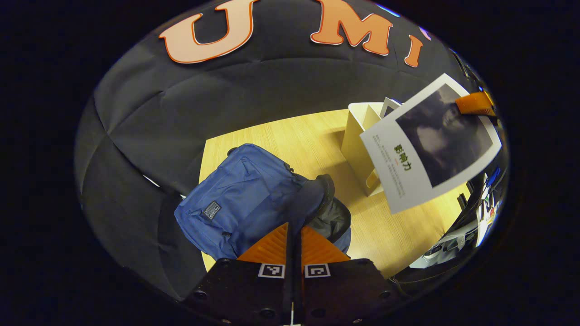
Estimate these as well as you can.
Between the wooden table @ <312, 145> and the blue schoolbag @ <244, 199>, the greater distance from the camera belongs to the wooden table.
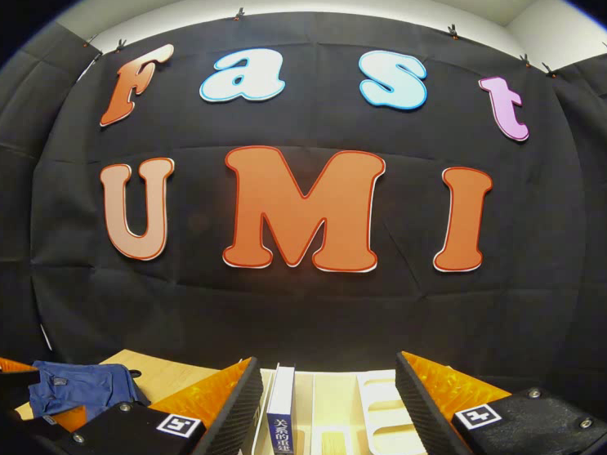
Between pixel <388, 310> and the dark blue book @ <282, 425>, the greater distance from the camera belongs to pixel <388, 310>.
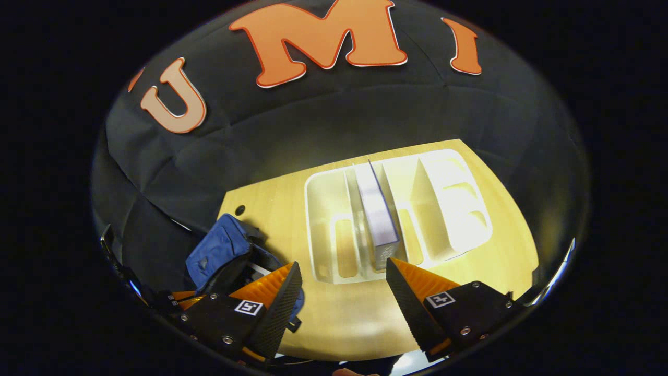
Between pixel <294, 260> and pixel <240, 255>, the greater distance from the camera belongs to pixel <294, 260>.
